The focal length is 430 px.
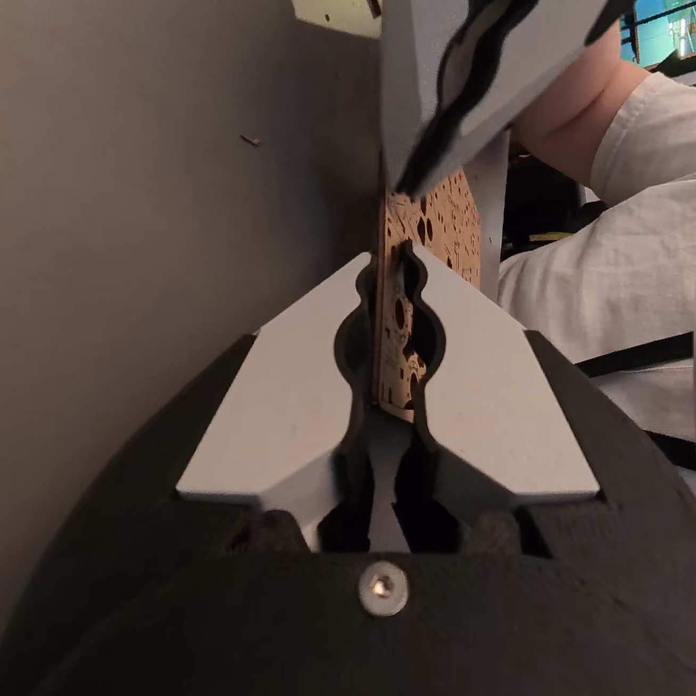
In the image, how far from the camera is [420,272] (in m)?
0.11

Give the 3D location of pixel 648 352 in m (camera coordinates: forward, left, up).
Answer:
(0.260, -0.196, -0.002)

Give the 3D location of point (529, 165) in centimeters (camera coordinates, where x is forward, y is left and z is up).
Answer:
(151.5, -71.2, 71.3)

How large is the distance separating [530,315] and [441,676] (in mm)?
313

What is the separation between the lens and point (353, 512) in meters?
0.17

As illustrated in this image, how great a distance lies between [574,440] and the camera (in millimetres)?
70

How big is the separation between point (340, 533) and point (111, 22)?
0.16m

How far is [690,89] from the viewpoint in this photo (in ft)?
0.95

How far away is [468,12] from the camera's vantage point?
3.84 inches

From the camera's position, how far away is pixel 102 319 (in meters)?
0.10

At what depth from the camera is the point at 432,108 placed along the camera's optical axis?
0.356 feet

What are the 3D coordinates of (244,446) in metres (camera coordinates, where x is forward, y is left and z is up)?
(0.077, 0.016, -0.016)

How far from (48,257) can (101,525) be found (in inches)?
2.11

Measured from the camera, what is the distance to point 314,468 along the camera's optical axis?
7.2cm

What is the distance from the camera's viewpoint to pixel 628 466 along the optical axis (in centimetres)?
6.6

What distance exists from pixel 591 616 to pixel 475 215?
244mm

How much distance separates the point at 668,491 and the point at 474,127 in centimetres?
9.8
